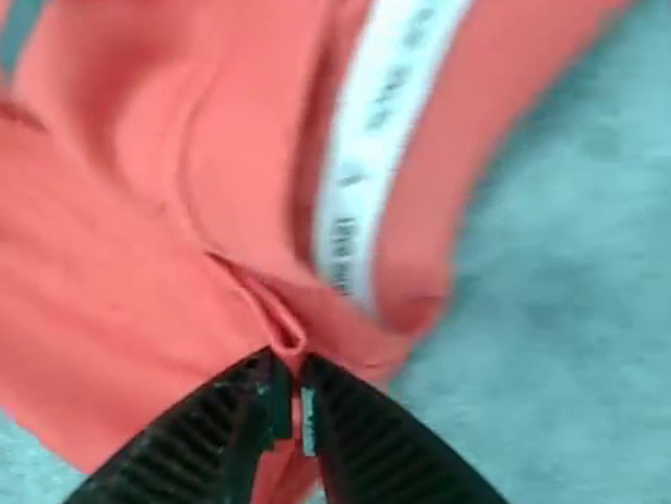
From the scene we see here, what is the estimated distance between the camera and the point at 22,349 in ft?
0.541

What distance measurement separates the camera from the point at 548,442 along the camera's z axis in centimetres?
17.1

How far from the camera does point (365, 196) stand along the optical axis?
12.7cm

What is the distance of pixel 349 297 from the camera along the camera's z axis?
0.139 m

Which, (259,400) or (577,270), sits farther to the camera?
(577,270)

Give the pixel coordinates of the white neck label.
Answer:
(385, 114)

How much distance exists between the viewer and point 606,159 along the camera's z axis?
134mm

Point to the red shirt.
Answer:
(140, 201)

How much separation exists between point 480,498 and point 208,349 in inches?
3.28

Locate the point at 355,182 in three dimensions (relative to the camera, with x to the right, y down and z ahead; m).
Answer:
(0.004, -0.013, 0.125)

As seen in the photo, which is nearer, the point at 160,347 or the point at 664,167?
the point at 664,167

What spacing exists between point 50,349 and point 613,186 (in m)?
0.137

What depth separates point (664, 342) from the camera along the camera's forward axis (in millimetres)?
152

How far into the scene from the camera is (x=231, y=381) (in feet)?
0.394

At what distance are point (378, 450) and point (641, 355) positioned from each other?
8.3cm

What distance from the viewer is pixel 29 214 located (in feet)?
0.513

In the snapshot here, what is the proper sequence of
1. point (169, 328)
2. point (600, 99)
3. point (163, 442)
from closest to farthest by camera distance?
point (163, 442) < point (600, 99) < point (169, 328)

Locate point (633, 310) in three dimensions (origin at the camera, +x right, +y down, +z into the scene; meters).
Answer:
(0.067, 0.013, 0.149)
